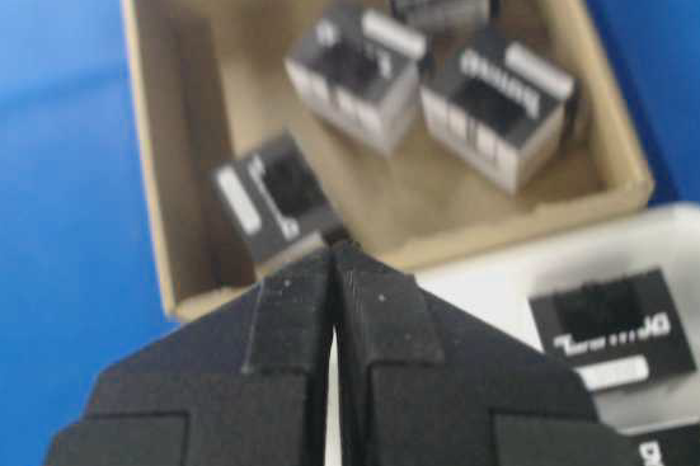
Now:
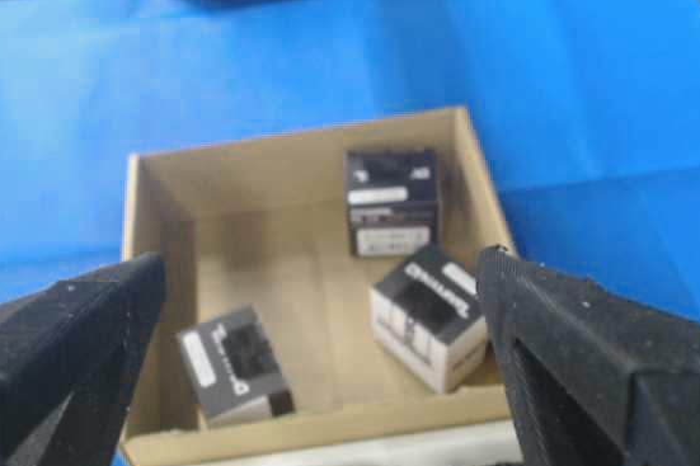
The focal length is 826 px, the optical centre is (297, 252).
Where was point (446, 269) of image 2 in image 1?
[510, 55]
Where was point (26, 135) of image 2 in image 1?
out of view
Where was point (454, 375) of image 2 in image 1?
[526, 174]
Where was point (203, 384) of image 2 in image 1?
[248, 227]
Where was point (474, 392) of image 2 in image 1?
[552, 212]
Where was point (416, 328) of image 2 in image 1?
[478, 130]
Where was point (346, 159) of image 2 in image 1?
out of view
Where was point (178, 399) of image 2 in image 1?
[226, 234]
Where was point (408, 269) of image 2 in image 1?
[464, 63]
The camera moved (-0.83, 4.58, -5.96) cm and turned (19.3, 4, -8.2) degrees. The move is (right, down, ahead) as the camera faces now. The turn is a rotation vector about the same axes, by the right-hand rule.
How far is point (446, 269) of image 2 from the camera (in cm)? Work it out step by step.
In image 1: (510, 55)
Lens distortion: small
Without the rotation = (510, 55) rotated by (-19.3, -4, 8.2) degrees = (452, 364)
Disparity in y = 364 − 269 = 95 px
Pixels from centre = 364 − 252 = 112 px
Depth = (focal length × move down − pixels from centre × move ahead) / disparity = (826 × 4.58 − 112 × (-5.96)) / 95 = (3783.08 − (-667.52)) / 95 = 4450.6 / 95 = 46.8 cm
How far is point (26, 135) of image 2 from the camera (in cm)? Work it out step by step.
In image 1: out of view, so can't triangulate
Estimated depth ≈ 65.9 cm
